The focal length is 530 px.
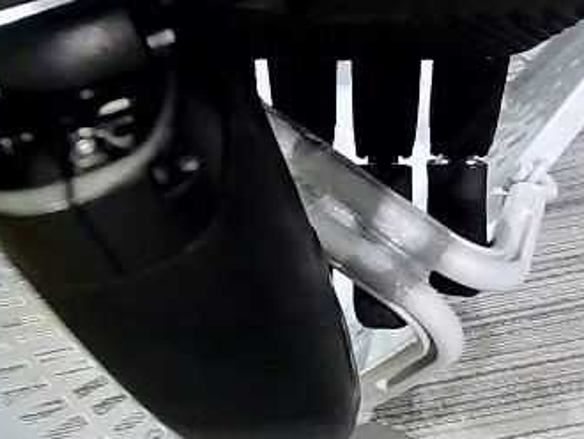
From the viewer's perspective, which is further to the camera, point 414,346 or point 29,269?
point 414,346

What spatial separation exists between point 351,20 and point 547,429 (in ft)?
1.896

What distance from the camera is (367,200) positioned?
4.15 inches

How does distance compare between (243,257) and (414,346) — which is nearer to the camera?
(243,257)

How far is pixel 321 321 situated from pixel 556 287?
0.551 m

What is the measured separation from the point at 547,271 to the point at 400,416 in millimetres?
223

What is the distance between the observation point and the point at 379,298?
0.113 metres

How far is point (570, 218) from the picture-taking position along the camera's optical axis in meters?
0.567

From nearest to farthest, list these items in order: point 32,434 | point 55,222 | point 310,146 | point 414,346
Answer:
point 55,222, point 310,146, point 414,346, point 32,434

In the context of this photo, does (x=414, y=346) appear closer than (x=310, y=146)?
No

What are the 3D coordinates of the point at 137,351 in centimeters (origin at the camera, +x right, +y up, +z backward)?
(-2.0, -1.7, -7.3)

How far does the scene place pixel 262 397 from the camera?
0.082 meters

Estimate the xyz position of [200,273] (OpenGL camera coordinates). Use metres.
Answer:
(-0.011, -0.006, -0.066)

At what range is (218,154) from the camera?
0.062 metres

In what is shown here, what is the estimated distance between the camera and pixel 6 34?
2.34 inches

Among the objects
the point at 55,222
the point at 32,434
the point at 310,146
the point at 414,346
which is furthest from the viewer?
the point at 32,434

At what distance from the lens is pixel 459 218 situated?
0.434 ft

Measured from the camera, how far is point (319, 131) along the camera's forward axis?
0.120 metres

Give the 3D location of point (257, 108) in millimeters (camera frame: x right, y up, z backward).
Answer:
(-4, 14, -69)

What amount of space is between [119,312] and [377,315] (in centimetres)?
7.1

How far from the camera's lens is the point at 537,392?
0.532 meters

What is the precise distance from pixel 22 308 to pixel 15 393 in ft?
0.211

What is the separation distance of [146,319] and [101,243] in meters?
0.013
